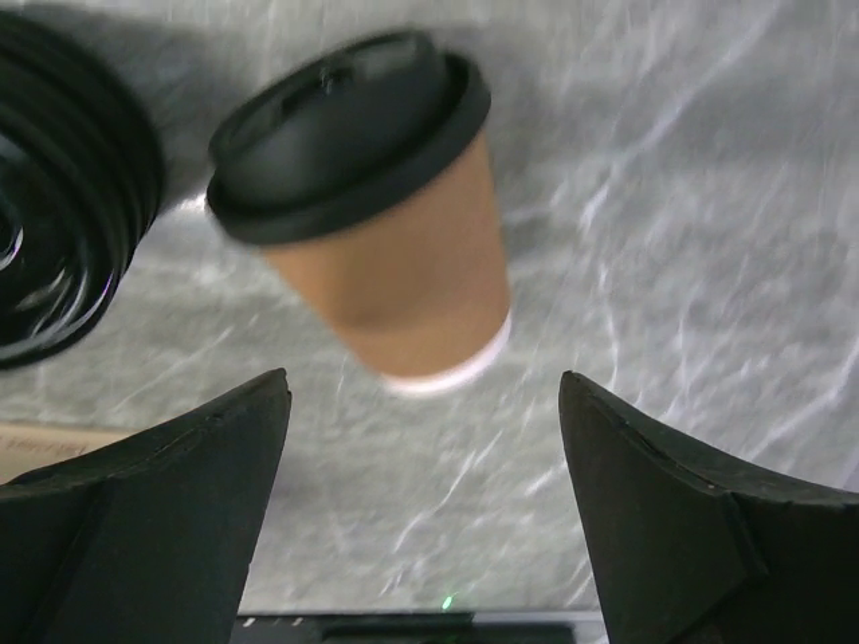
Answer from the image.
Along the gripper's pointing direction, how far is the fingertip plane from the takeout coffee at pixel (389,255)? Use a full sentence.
Ignoring sideways offset, the takeout coffee at pixel (389,255) is ahead of the fingertips along the tool axis by 1.1 inches.

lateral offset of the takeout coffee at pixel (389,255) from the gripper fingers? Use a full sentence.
The horizontal offset in the image from the tool tip to the takeout coffee at pixel (389,255) is 0.3 inches left.

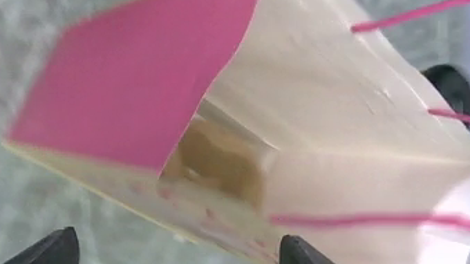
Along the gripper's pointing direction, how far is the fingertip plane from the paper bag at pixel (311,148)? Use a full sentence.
Ignoring sideways offset, the paper bag at pixel (311,148) is ahead of the fingertips along the tool axis by 8.5 inches.

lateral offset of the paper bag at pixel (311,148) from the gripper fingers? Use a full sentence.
The horizontal offset in the image from the tool tip to the paper bag at pixel (311,148) is 3.7 inches right.

